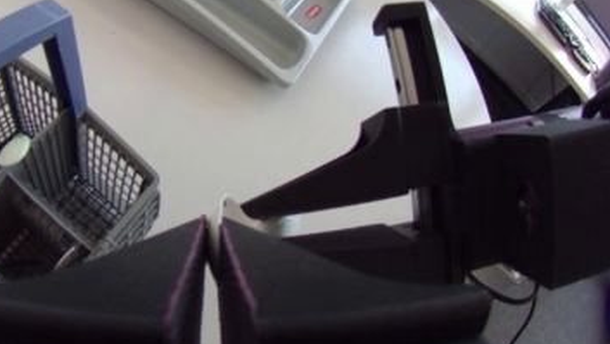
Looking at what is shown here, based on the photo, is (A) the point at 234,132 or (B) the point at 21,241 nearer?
(B) the point at 21,241

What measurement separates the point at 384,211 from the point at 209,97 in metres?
0.23

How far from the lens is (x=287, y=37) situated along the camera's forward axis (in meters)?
0.46

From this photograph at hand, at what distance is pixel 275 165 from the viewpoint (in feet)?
1.31

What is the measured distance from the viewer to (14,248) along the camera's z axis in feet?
0.76

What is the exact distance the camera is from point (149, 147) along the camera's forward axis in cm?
34.3

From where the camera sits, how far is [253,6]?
44.3 centimetres

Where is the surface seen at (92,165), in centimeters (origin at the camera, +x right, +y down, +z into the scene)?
(-15.1, -0.2, 25.1)

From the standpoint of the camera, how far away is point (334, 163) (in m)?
0.14

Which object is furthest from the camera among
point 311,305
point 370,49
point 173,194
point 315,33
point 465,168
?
point 370,49

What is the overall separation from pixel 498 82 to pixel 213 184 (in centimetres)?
232.2

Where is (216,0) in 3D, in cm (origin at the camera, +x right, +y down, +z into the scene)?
(-10.5, -21.5, 45.1)

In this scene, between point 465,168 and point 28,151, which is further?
point 28,151

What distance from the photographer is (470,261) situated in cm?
13.6

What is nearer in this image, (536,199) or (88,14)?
(536,199)

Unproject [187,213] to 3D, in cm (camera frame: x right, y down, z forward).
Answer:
(-10.3, 3.8, 33.8)

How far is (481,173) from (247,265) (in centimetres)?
9.9

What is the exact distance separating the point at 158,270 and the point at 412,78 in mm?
127

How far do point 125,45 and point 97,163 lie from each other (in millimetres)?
189

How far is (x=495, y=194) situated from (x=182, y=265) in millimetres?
111

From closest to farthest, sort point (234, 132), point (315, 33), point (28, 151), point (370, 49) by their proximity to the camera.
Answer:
point (28, 151)
point (234, 132)
point (315, 33)
point (370, 49)

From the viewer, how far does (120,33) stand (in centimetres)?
37.5

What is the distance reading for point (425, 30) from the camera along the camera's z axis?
14.8cm
